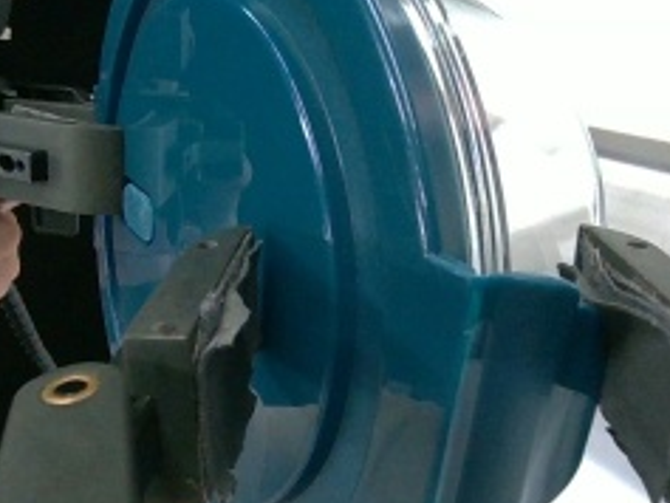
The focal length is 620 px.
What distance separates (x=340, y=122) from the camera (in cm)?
8.5

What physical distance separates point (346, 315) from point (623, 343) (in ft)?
0.12

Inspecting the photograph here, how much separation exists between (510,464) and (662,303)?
0.086 feet

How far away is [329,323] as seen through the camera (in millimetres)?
87

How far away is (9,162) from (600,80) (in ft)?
1.50

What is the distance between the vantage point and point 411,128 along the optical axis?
0.07m

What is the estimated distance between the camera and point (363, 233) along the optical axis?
0.08 m

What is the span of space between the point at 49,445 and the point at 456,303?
4.3cm

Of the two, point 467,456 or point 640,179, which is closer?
point 467,456

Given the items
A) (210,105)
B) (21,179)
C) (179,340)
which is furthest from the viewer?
(21,179)

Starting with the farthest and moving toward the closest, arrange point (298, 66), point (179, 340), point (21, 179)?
point (21, 179) > point (298, 66) > point (179, 340)

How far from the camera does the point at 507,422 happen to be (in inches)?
2.77

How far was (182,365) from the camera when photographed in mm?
67

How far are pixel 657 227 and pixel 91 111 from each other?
331 millimetres

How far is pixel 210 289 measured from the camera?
0.253 ft

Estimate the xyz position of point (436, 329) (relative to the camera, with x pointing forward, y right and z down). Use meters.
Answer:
(0.071, 0.012, 0.009)

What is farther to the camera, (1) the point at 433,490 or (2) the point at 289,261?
(2) the point at 289,261

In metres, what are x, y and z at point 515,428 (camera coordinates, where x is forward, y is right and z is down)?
(0.071, 0.021, 0.021)

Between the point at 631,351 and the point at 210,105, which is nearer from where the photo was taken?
the point at 631,351

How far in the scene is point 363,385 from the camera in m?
0.09

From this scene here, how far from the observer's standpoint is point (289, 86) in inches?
3.65

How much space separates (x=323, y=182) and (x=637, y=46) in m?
0.50

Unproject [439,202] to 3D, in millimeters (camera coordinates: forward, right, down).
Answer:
(73, 13, -6)
